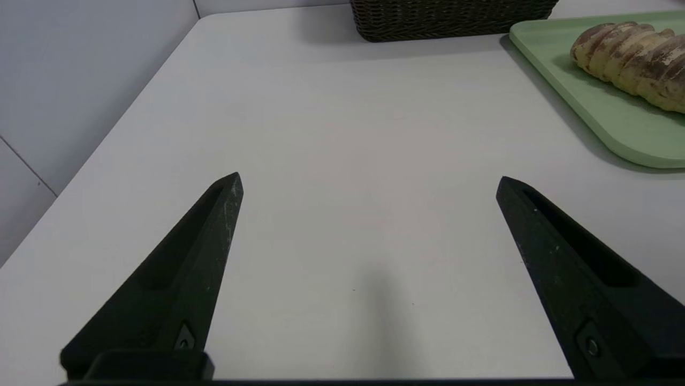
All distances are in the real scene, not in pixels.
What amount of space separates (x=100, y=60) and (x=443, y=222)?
0.36m

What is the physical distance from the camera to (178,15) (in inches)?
19.50

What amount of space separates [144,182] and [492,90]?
12.74 inches

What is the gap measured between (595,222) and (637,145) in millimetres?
97

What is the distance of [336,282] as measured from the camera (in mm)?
198

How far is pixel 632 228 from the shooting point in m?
0.21

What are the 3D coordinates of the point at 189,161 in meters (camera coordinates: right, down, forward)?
(-0.127, -0.029, 0.287)

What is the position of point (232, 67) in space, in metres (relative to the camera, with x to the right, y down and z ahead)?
(-0.130, -0.152, 0.409)

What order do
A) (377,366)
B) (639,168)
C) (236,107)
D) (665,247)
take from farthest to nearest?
(236,107) → (639,168) → (665,247) → (377,366)

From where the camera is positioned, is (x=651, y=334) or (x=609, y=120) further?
(x=609, y=120)

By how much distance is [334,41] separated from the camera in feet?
1.46

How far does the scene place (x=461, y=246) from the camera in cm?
21.0

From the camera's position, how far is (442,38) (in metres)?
0.43

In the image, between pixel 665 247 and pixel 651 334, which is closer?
pixel 651 334

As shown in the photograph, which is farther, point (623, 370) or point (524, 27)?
point (524, 27)

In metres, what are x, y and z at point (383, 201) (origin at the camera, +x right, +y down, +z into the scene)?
(0.029, 0.004, 0.241)

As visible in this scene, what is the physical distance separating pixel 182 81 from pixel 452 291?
1.199ft

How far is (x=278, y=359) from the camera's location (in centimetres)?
17.0

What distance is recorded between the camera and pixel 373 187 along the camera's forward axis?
0.25m

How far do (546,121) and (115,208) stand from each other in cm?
35.3

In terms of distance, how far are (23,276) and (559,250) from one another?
0.943 feet

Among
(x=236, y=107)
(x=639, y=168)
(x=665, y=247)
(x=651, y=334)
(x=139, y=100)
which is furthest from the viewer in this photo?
(x=139, y=100)

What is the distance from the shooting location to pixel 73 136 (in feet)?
0.98
